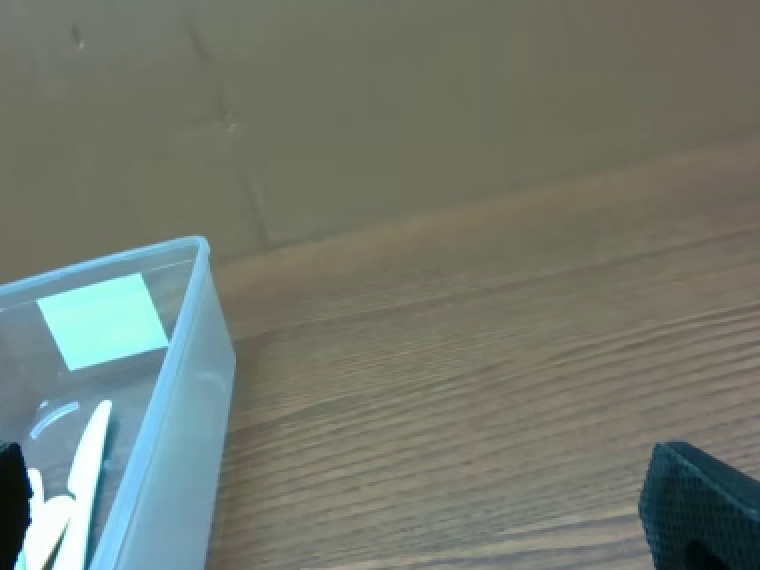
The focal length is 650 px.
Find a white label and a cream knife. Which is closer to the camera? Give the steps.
White label: pixel (103, 315), depth ~ 47.2 cm
Cream knife: pixel (67, 563), depth ~ 34.5 cm
Comparison: 34.5 < 47.2
Closer: cream knife
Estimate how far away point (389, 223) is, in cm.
63.3
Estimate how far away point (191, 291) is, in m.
0.388
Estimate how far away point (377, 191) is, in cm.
62.0
